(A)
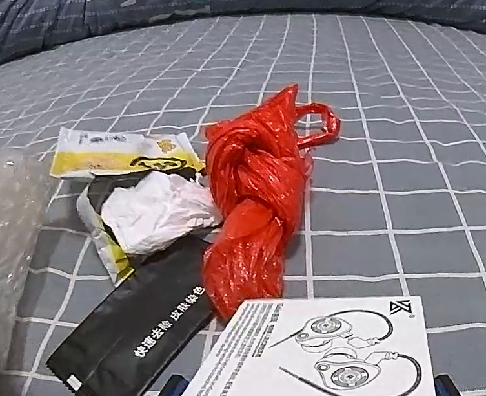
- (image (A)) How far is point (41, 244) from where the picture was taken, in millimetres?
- 254 mm or so.
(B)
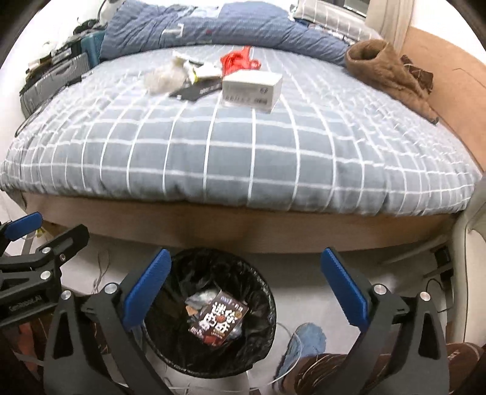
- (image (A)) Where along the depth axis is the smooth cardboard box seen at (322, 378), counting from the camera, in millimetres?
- The depth is 94 mm.
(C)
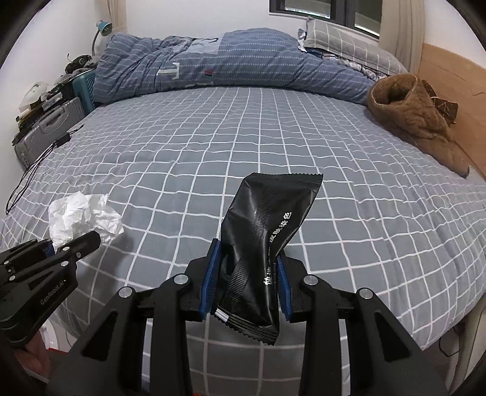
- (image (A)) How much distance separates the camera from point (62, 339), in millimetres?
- Point (62, 339) sits about 190 mm away.
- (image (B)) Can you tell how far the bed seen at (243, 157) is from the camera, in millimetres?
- It's roughly 196 mm from the lens.
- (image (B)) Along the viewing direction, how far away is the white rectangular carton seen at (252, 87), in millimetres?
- Maybe 208 mm.
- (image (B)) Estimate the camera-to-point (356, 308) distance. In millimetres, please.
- It's 61 mm away.
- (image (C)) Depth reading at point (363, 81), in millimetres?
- Around 640 mm.
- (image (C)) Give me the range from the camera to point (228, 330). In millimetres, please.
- It's 135 mm away.
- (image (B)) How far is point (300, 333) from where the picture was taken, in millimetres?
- Around 461 mm.
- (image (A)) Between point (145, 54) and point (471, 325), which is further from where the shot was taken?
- Point (145, 54) is deeper.
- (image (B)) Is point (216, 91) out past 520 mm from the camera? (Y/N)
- N.
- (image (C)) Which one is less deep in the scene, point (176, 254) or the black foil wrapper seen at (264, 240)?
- the black foil wrapper seen at (264, 240)
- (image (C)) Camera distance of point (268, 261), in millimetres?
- About 103 mm.
